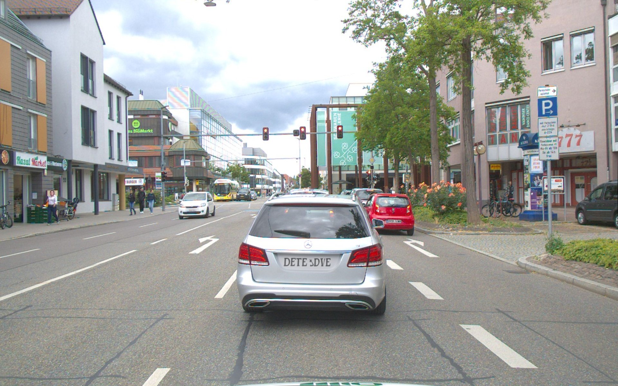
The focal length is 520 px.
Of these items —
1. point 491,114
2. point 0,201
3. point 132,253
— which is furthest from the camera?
point 491,114

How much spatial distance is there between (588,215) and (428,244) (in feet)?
36.1

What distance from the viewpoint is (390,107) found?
33685mm

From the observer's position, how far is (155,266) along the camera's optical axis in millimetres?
10407

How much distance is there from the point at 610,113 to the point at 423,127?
11443mm

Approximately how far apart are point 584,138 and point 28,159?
3180 cm

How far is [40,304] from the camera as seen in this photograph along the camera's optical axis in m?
7.01

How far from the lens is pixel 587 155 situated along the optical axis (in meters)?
34.9

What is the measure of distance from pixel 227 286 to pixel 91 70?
3107 centimetres

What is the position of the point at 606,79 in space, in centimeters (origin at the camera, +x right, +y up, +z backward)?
(1780, 642, -3167)

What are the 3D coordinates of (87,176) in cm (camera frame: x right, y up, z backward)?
(-1719, 99, -3948)

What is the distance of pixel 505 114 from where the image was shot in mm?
36742

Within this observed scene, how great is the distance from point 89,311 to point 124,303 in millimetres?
535

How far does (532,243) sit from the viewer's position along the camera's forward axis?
1546cm

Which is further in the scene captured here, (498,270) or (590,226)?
(590,226)

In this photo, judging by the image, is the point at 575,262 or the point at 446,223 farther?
the point at 446,223

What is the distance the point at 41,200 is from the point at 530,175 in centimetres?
2498

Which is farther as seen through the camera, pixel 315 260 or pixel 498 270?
pixel 498 270

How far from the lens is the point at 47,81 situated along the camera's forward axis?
2802 cm

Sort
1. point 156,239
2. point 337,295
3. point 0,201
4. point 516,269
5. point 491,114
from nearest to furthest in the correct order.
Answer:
1. point 337,295
2. point 516,269
3. point 156,239
4. point 0,201
5. point 491,114

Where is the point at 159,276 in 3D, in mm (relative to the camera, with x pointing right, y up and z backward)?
(-2715, -1455, -9143)

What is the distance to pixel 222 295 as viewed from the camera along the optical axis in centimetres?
764

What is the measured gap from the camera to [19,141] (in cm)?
2502
